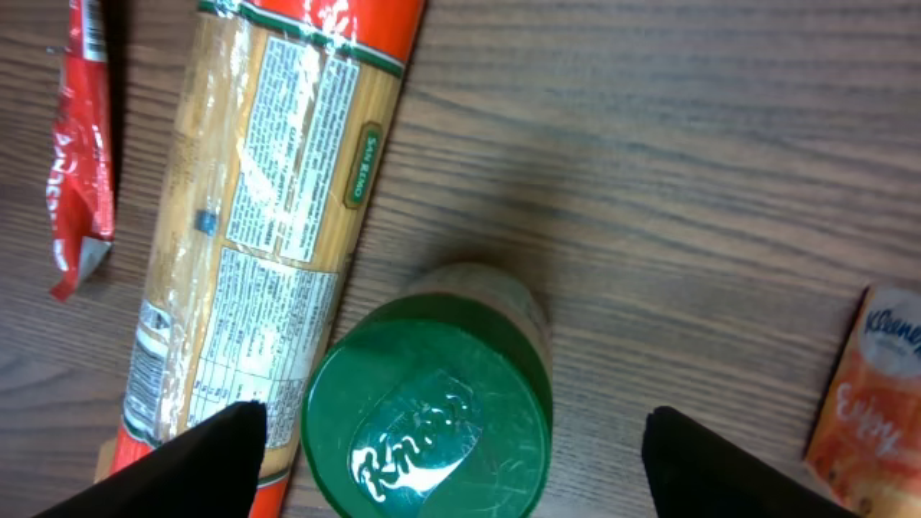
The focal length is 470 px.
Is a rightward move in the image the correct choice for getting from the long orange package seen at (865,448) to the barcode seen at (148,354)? no
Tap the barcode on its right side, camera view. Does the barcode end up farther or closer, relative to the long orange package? farther
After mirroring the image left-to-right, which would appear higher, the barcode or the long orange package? the barcode
